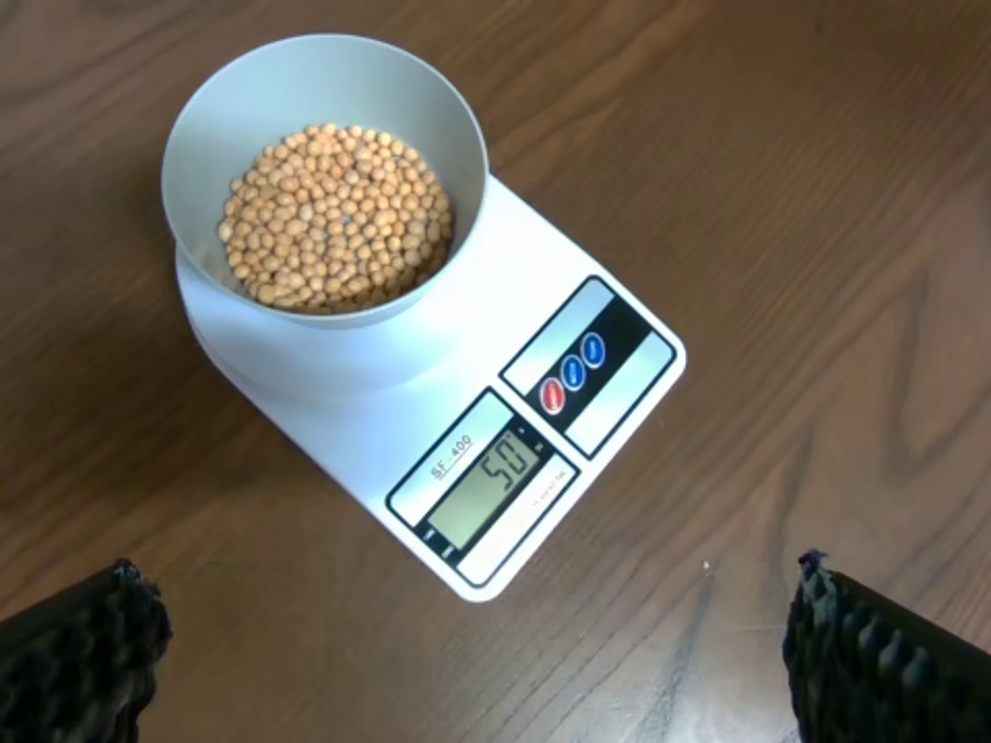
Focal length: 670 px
Q: Are you pointing at the bowl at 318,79 closely enough that the miss is under 4 centimetres? (Y/N)
A: N
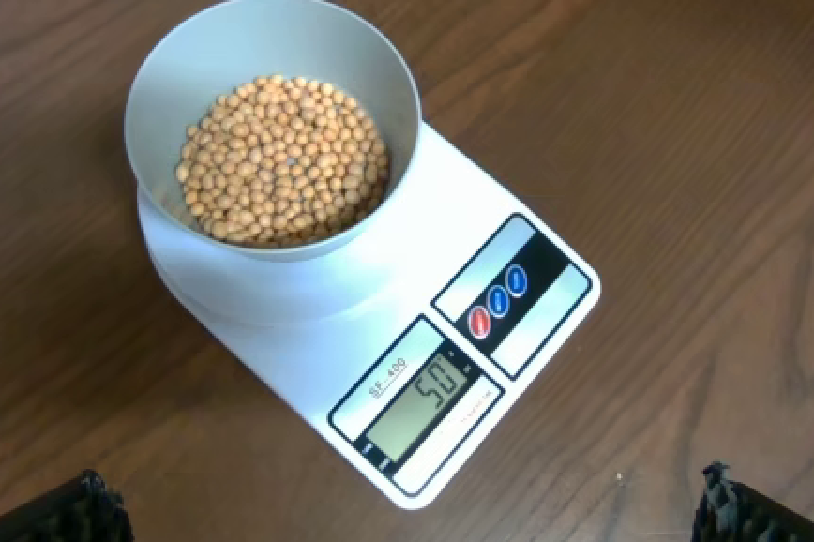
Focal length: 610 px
Q: Are you pointing at the scale at 400,327 closely enough that the miss is under 4 centimetres? (Y/N)
A: N
